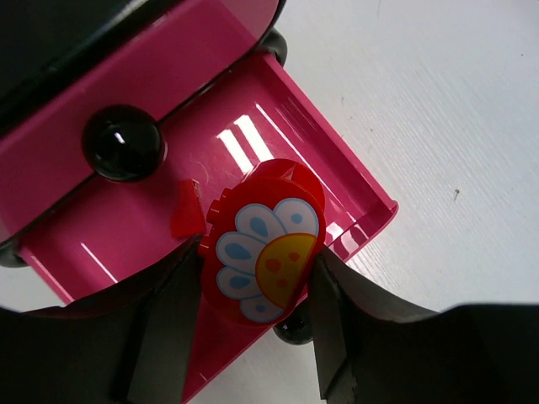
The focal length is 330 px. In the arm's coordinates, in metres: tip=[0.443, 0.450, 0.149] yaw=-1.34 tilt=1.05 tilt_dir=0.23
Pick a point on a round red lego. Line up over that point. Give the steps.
Round red lego: at (265, 240)
Spot straight below the gripper: (255, 243)
Error right in the image ≈ 0.005 m
Error up in the image ≈ 0.000 m
Image right, in the arm's axes = (cos(yaw), sin(yaw)) = (cos(-1.34), sin(-1.34)) = (0.229, -0.973)
Image up, in the arm's axes = (-sin(yaw), cos(yaw)) = (0.973, 0.229)
Move = error right × image right + error up × image up = 0.005 × (0.229, -0.973) + 0.000 × (0.973, 0.229) = (0.001, -0.005) m
Target = tip + move = (0.443, 0.450) + (0.001, -0.005) = (0.444, 0.445) m
Distance to move = √(0.001² + (-0.005)²) = 0.005 m
Lined up before the move (within 0.02 m)? 0.005 < 0.02, so yes
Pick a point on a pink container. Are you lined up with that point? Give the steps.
Pink container: at (101, 244)
Spot straight below the gripper: (255, 243)
Error right in the image ≈ -0.097 m
Error up in the image ≈ 0.001 m
Image right, in the arm's axes = (cos(yaw), sin(yaw)) = (cos(-1.34), sin(-1.34)) = (0.229, -0.973)
Image up, in the arm's axes = (-sin(yaw), cos(yaw)) = (0.973, 0.229)
Move = error right × image right + error up × image up = -0.097 × (0.229, -0.973) + 0.001 × (0.973, 0.229) = (-0.021, 0.095) m
Target = tip + move = (0.443, 0.450) + (-0.021, 0.095) = (0.422, 0.545) m
Distance to move = √((-0.021)² + 0.095²) = 0.097 m
Lined up (within 0.02 m)? 0.097 ≥ 0.02, so no
